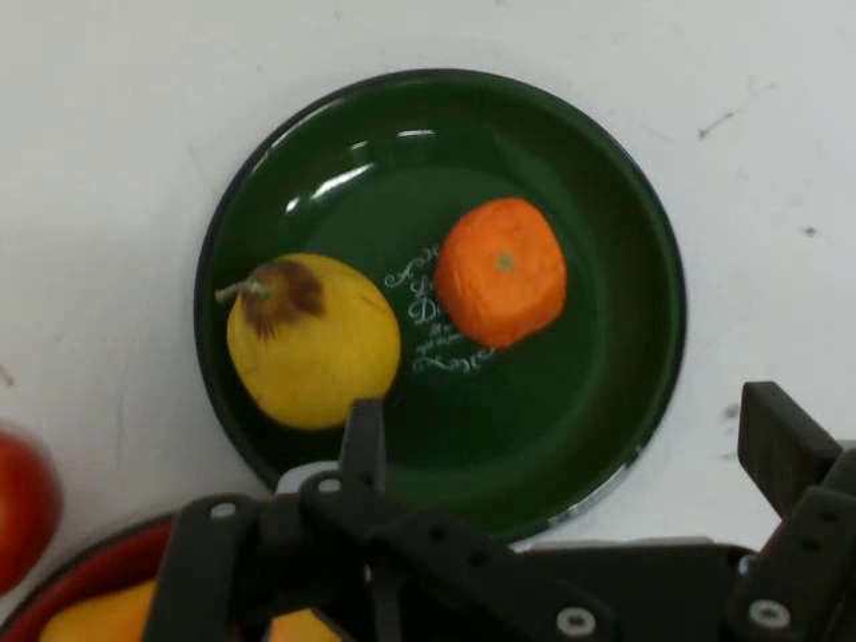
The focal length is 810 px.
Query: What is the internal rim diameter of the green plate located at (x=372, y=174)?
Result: Approx. 8.5 inches
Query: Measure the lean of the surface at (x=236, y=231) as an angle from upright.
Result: Approx. 45°
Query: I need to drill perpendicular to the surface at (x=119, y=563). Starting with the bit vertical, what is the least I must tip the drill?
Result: Approx. 35°
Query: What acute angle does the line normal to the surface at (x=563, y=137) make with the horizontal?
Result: Approx. 42°
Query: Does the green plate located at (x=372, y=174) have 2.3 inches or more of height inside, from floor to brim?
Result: No
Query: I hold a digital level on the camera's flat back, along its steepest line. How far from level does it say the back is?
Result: Approx. 14°
